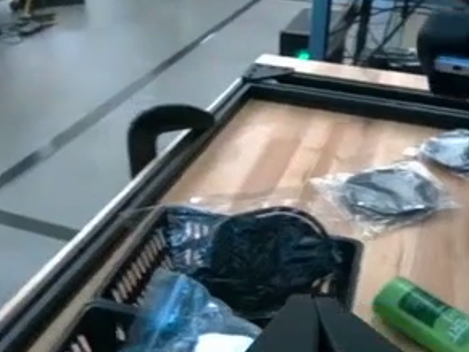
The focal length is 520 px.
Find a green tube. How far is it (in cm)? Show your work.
Position in the image: (411, 312)
Endpoints: (432, 351), (457, 310)
Span in the image = √((457 - 432)² + (351 - 310)²) = 48 px
Actual span ≈ 3.4 cm
Depth = focal length · actual span / span in the image = 520 · 3.4 / 48 = 36.8 cm
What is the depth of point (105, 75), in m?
3.431
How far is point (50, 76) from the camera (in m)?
3.421
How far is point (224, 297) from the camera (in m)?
0.375
